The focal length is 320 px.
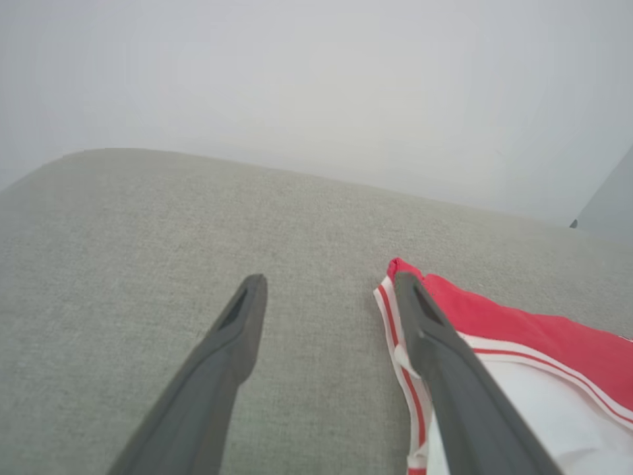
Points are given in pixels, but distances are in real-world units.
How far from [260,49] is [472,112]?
0.383 meters

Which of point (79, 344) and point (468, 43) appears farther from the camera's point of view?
point (468, 43)

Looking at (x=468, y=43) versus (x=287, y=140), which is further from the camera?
(x=287, y=140)

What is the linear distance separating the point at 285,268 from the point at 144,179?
203 millimetres

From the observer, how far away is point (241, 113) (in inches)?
23.29

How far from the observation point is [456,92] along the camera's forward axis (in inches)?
21.16

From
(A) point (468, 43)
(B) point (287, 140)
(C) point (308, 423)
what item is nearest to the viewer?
(C) point (308, 423)

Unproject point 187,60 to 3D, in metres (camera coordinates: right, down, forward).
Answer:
(-0.217, -0.300, 0.544)

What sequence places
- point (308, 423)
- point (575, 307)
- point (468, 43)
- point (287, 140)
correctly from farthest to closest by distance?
1. point (287, 140)
2. point (468, 43)
3. point (575, 307)
4. point (308, 423)

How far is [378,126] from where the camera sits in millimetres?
587

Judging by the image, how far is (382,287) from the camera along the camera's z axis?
246mm

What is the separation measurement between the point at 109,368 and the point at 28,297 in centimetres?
8.7

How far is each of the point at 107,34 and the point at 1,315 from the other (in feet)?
1.717

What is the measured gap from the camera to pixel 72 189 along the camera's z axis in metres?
0.327

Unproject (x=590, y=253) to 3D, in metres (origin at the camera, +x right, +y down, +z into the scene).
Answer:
(0.321, 0.019, 0.355)

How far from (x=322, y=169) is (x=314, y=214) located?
338 mm

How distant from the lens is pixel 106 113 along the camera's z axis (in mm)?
615

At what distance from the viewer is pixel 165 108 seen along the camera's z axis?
59.9 centimetres

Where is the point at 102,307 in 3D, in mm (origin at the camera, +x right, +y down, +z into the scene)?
(-140, 45, 219)

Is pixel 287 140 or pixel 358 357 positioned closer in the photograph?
pixel 358 357

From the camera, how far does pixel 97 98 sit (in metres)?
0.598

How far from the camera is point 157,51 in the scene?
0.539 meters

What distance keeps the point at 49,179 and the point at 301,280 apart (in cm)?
29.5
